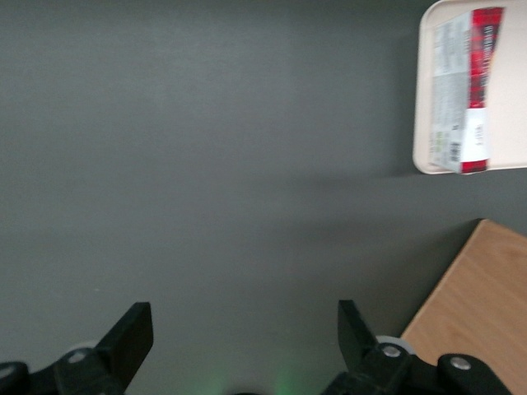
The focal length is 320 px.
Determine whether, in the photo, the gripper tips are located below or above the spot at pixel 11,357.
above
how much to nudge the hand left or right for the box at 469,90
28.4 cm to the right
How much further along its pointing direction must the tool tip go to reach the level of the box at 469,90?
~28.4 cm
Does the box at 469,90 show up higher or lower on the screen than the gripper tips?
higher
